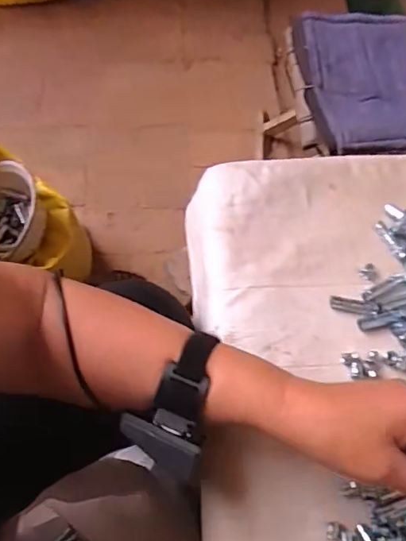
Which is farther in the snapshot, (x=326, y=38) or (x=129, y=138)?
(x=129, y=138)

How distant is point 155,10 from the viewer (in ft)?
4.564

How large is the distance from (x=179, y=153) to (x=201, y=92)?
207 mm

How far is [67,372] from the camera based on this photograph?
0.390 m

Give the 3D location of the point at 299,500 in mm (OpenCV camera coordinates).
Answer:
(78, 186, 414)

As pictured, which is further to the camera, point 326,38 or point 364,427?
point 326,38

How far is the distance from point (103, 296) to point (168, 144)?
2.956 ft

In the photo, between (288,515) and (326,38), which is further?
(326,38)

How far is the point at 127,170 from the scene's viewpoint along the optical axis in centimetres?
123.1

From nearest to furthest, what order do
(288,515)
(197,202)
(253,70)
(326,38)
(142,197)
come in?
(288,515), (197,202), (326,38), (142,197), (253,70)

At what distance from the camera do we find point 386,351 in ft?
1.555

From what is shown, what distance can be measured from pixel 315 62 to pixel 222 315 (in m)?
0.695

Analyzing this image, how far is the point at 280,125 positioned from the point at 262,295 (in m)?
0.808

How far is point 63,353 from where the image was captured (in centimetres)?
38.7

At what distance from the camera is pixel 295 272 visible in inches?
20.00

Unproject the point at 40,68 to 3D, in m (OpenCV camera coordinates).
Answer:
(-0.430, -0.534, 1.362)

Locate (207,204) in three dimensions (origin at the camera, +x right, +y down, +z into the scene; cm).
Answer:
(0.5, -6.9, 54.3)

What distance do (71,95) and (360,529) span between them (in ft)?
4.063

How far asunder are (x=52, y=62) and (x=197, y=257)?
41.68 inches

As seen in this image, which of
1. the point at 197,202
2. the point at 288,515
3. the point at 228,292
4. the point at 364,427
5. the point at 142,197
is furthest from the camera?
the point at 142,197

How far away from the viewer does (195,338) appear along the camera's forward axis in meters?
0.382

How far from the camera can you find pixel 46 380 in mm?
398

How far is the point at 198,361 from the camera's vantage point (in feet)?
1.208
